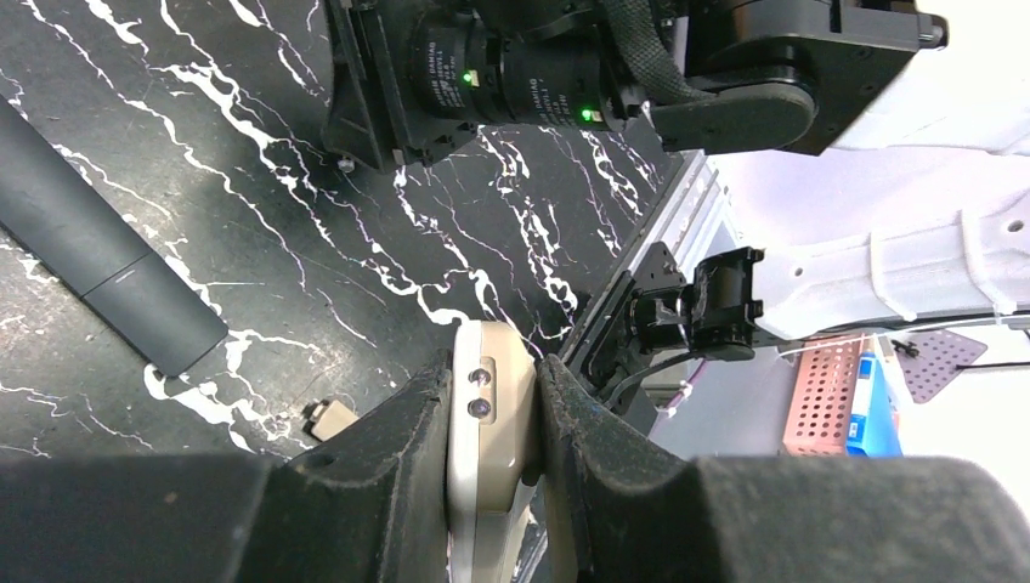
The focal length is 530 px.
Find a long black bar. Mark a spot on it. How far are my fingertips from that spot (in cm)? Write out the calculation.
Where the fingertips would meet: at (497, 359), depth ≈ 14.9 cm
Long black bar: at (58, 219), depth ≈ 24.2 cm
Ahead = object depth - fingertip depth = 24.2 - 14.9 = 9.3 cm
Right of the fingertips ≈ -20.6 cm
Down from the fingertips ≈ -5.4 cm
Distance = √(ahead² + right² + down²) = √(9.3² + (-20.6)² + (-5.4)²) = 23.2 cm
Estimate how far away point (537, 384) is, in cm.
12.4
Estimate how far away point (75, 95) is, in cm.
26.1
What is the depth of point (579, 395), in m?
0.108
